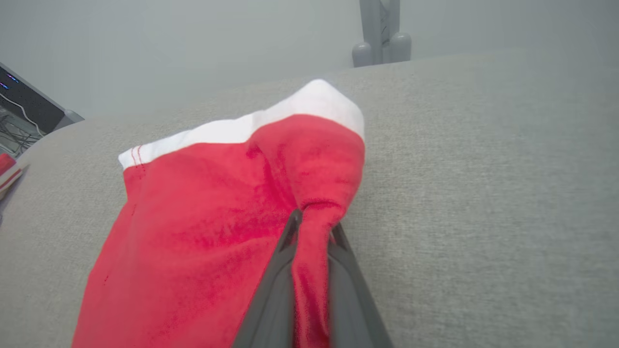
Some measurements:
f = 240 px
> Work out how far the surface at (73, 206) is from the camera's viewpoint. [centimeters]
Depth: 23.6 centimeters.
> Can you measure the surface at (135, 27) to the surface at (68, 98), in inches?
Looks like 17.7 inches.
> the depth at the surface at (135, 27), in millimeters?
That's 494 millimeters.
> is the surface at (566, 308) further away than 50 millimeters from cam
yes
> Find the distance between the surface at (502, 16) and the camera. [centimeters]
I'd say 38.8 centimeters.
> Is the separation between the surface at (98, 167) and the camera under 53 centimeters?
yes
